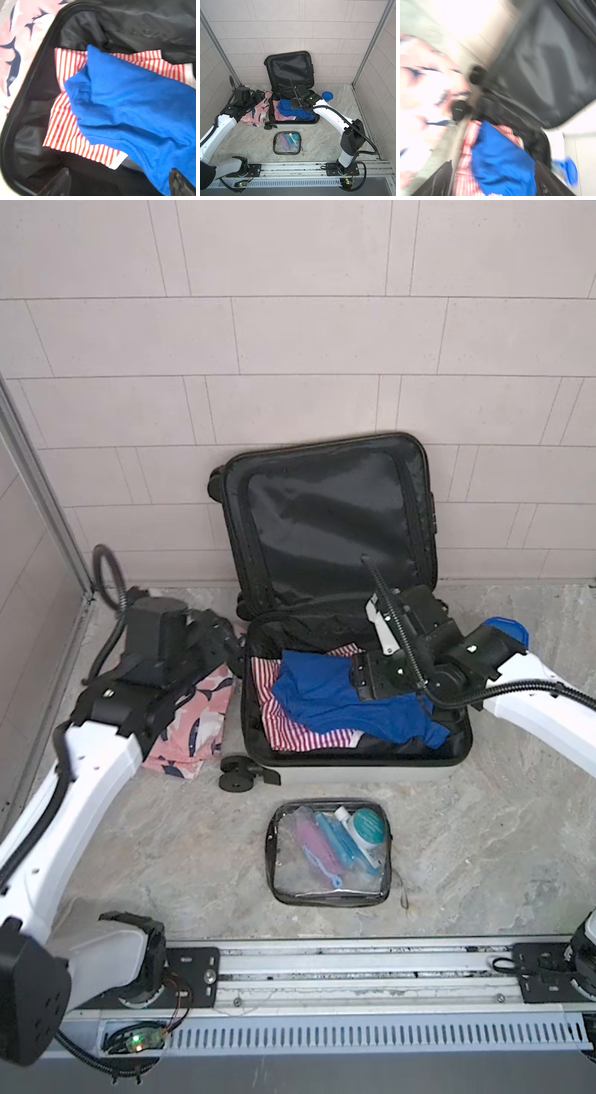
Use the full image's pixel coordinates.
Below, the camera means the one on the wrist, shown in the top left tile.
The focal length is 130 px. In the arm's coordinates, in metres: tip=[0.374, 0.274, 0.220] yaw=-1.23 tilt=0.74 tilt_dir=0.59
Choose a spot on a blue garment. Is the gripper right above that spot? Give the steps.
Blue garment: at (149, 112)
Going straight down, the gripper lands at: (133, 152)
Offset right in the image ~ 0.030 m
Offset up in the image ~ 0.060 m
Image right, in the arm's axes = (cos(yaw), sin(yaw)) = (cos(-1.23), sin(-1.23)) = (0.334, -0.942)
Image up, in the arm's axes = (-sin(yaw), cos(yaw)) = (0.942, 0.334)
Move = offset right * image right + offset up * image up = 0.030 * (0.334, -0.942) + 0.060 * (0.942, 0.334) = (0.067, -0.008) m
New position = tip + move = (0.374, 0.274) + (0.067, -0.008) = (0.441, 0.266) m
Length of the move = sqrt(0.067**2 + (-0.008)**2) = 0.067 m
Lined up (within 0.02 m)? 0.067 >= 0.02, so no
